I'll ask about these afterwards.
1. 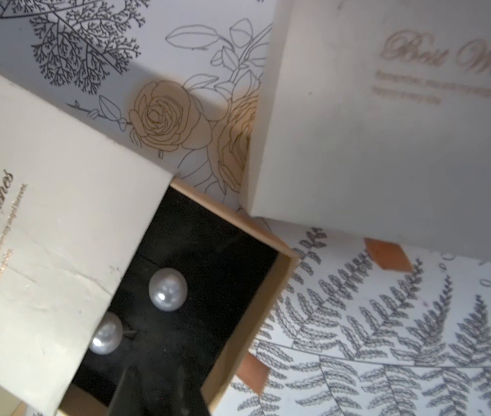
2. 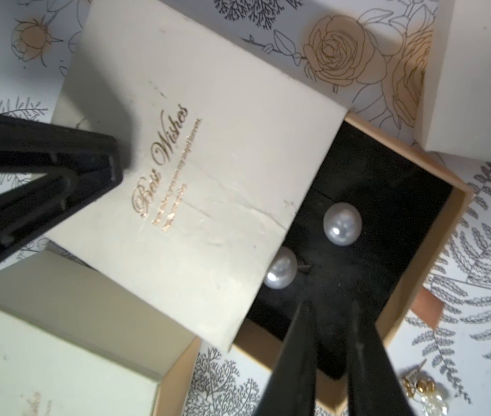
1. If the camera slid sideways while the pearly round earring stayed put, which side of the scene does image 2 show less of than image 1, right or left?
Right.
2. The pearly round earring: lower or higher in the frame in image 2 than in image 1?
Higher.
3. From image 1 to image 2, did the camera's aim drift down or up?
Down.
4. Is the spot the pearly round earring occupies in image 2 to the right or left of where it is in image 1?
Right.
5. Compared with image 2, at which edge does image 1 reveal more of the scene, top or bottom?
Top.
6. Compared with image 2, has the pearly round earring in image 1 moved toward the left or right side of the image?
Left.
